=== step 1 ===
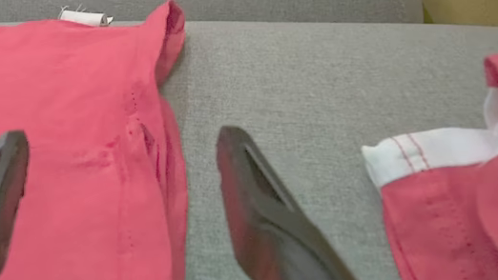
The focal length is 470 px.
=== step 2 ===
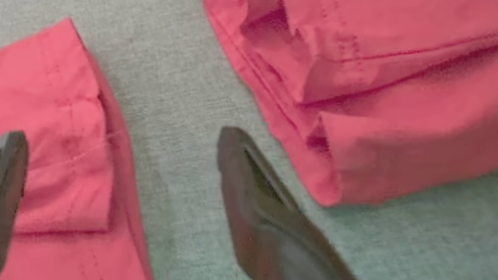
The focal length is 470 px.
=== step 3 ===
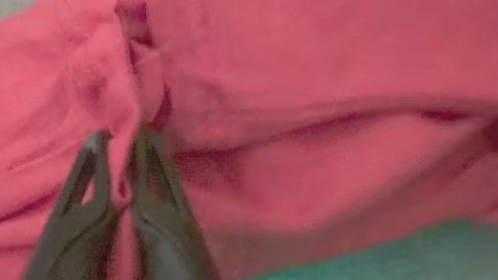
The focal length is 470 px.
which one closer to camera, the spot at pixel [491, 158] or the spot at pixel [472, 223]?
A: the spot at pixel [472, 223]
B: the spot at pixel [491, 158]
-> B
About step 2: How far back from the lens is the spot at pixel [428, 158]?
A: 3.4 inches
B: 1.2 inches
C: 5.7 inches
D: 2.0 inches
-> C
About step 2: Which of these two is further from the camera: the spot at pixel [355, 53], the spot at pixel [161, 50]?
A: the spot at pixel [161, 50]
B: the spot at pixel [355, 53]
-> A
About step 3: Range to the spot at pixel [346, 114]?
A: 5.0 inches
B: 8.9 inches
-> A
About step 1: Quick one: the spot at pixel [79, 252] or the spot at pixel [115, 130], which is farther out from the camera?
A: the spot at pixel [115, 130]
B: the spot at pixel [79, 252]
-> A
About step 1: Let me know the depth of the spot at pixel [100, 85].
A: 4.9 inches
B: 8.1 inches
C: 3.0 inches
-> B
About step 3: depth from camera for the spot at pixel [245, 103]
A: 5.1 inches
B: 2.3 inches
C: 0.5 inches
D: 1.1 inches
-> A
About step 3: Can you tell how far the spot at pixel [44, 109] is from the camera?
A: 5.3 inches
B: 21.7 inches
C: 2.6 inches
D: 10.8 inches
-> A
